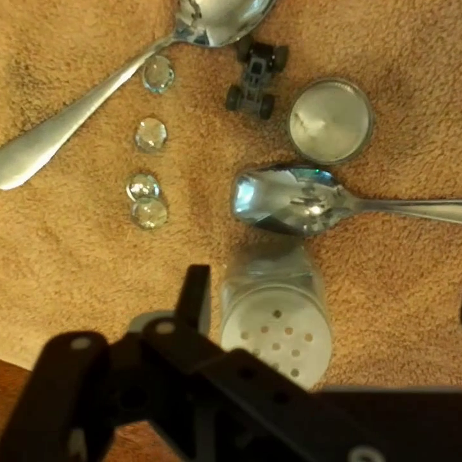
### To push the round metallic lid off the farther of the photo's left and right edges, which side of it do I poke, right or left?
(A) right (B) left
(A)

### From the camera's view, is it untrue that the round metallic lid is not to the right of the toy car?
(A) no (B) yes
(B)

